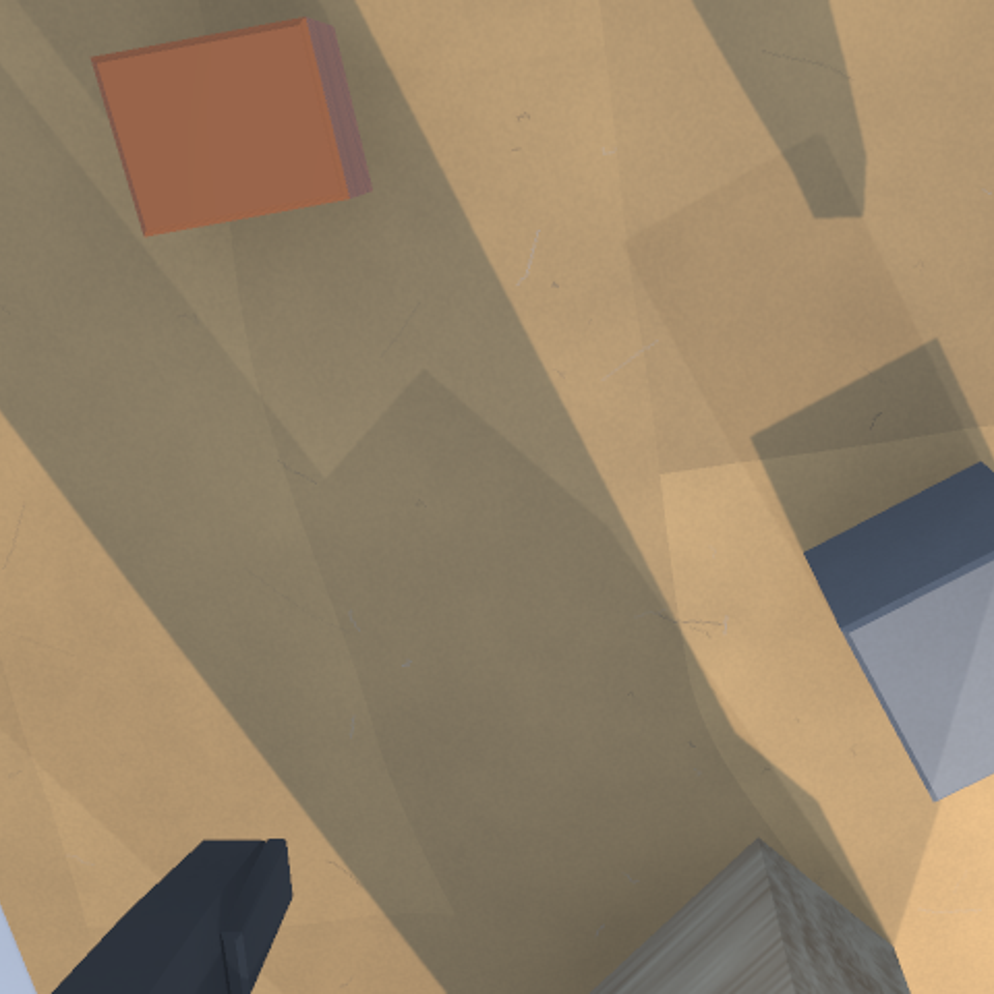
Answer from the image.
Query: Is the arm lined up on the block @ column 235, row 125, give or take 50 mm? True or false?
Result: False
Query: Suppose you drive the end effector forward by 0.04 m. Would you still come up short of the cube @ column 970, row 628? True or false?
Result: True
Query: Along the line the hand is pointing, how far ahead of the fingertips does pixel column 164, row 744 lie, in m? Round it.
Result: 0.08 m
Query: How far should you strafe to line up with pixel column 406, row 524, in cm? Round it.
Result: Left 5 cm
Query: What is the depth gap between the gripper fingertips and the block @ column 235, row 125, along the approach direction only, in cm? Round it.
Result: 6 cm
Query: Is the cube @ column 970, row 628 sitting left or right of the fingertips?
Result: Right
